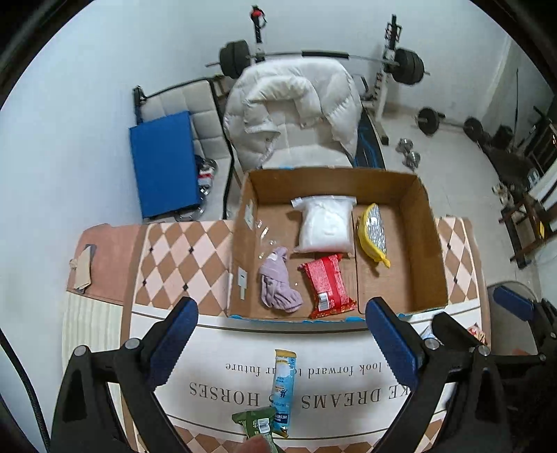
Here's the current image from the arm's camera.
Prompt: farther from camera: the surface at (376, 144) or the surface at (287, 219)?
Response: The surface at (376, 144).

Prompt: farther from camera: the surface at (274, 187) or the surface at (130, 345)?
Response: The surface at (274, 187).

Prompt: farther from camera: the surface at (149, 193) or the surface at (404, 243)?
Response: The surface at (149, 193).

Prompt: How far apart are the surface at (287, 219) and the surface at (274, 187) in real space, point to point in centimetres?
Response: 7.4cm.

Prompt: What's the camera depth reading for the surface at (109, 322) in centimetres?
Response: 38.0cm.

